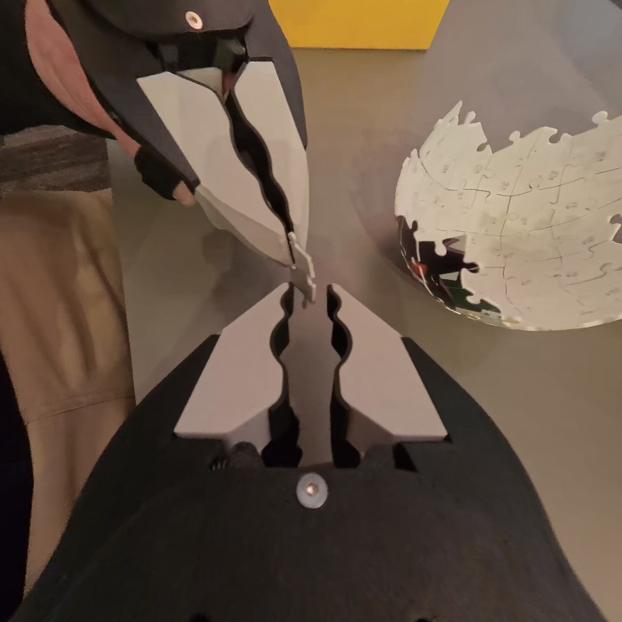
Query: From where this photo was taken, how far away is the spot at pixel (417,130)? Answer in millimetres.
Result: Approximately 243 mm.
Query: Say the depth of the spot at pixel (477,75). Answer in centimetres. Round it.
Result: Approximately 27 cm.
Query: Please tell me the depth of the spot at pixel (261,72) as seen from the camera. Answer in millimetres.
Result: Approximately 123 mm.
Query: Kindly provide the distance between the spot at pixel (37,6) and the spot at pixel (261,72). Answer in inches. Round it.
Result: Approximately 4 in.
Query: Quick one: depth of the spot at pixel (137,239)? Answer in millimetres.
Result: Approximately 204 mm.
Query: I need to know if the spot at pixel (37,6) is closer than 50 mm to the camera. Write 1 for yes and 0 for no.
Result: 0
